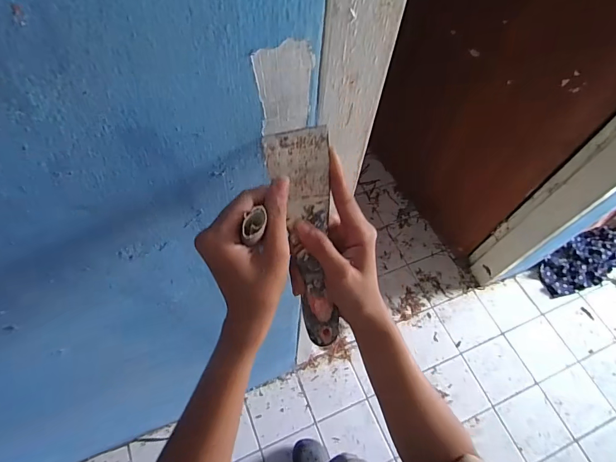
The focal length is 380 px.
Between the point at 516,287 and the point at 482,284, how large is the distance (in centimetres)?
14.8

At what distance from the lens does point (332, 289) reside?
12.48 inches

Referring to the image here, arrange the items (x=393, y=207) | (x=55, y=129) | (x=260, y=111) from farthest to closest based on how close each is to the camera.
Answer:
(x=393, y=207), (x=260, y=111), (x=55, y=129)

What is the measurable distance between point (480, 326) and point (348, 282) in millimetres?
1422

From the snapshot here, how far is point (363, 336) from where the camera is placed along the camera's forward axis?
1.200 ft

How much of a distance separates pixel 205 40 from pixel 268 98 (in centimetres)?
5.8

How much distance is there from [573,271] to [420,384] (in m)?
1.605

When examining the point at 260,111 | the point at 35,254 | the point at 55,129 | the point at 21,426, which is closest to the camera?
the point at 55,129

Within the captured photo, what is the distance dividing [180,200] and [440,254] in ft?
4.898

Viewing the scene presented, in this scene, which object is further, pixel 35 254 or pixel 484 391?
pixel 484 391

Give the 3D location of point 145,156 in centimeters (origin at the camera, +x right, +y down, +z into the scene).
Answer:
(-10.4, -4.8, 24.2)

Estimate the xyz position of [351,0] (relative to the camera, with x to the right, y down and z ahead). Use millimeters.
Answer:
(24, -130, 212)

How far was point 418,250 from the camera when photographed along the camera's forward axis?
5.353ft

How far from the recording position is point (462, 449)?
0.373 metres

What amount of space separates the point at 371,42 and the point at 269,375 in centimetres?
132.7

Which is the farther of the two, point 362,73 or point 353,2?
point 362,73

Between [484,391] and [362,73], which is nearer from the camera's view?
[362,73]

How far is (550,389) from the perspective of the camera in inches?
54.85

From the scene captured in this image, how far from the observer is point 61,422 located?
1157 mm

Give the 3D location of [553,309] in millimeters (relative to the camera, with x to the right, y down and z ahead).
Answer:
(1008, 322, 1548)

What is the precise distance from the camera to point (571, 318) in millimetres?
1524

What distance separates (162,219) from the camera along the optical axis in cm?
30.9

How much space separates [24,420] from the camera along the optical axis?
108.4 centimetres
